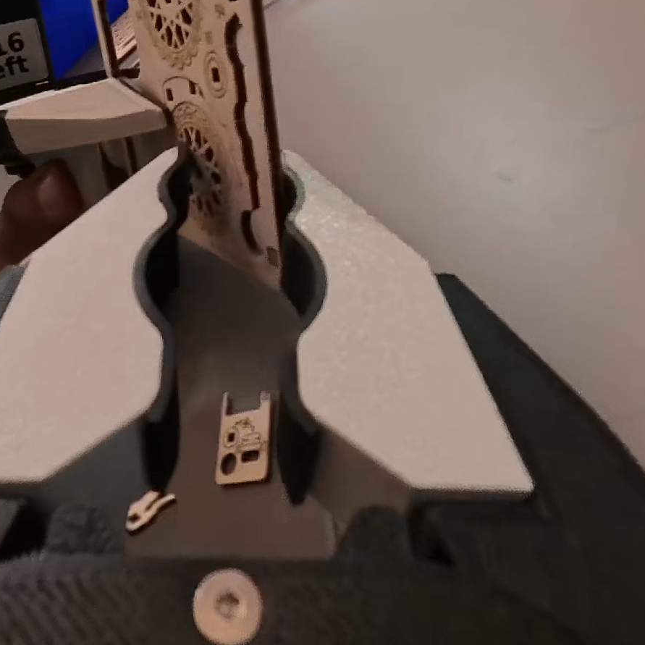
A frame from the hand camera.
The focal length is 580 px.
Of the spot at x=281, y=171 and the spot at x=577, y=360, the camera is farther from the spot at x=577, y=360.
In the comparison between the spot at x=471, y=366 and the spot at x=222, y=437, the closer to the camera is the spot at x=471, y=366.
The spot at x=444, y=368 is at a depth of 8.3cm.
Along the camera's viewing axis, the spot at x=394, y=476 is 7.1cm out.
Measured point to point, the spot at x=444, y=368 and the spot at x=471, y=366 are 0.4cm apart.
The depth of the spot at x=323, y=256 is 9.8cm.
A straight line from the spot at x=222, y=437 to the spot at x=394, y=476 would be 15.6cm long.
